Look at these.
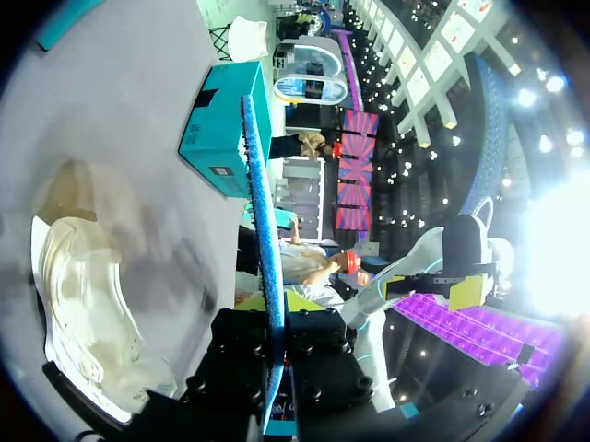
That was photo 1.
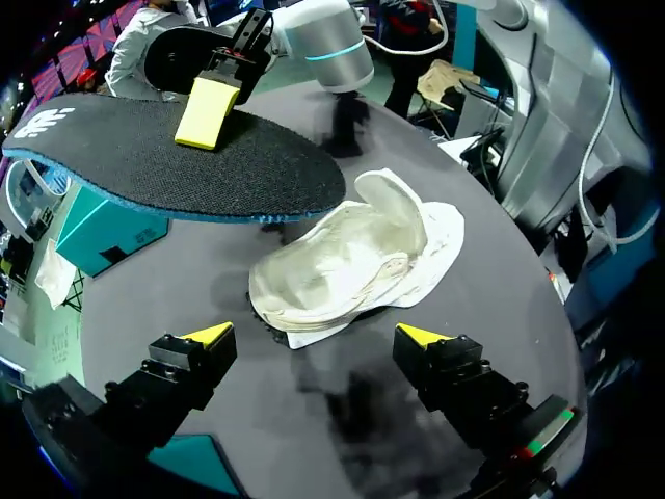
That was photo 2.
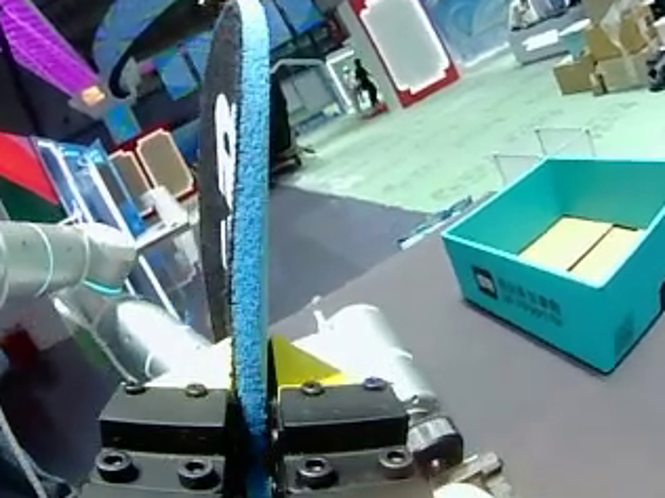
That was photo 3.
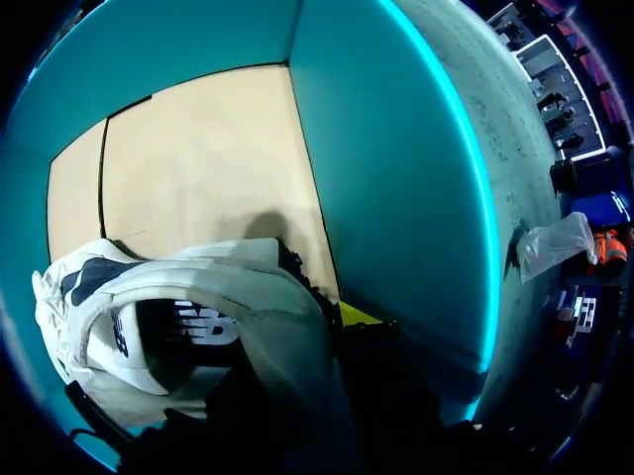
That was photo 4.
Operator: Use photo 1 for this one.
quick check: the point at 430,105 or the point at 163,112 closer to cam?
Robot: the point at 163,112
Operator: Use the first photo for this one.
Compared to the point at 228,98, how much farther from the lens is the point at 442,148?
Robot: 10.3 feet
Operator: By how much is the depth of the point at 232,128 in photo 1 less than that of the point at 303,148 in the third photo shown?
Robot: 25.5 feet
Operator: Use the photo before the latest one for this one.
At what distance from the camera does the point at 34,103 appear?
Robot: 20.4 feet
